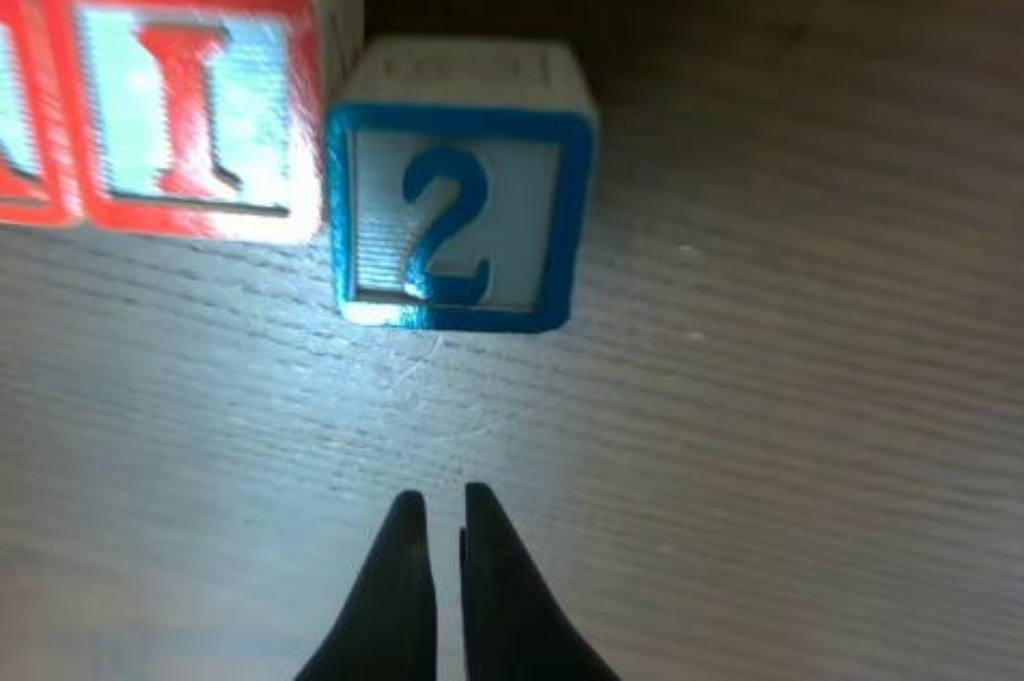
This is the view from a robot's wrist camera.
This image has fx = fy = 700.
Let's figure out how wide the block @ x=464, y=113 is. Measure in cm. Round it.
Approx. 3 cm.

Checking: how far is the block @ x=464, y=113 from my camera right now? Measure in cm. Round it.
Approx. 7 cm.

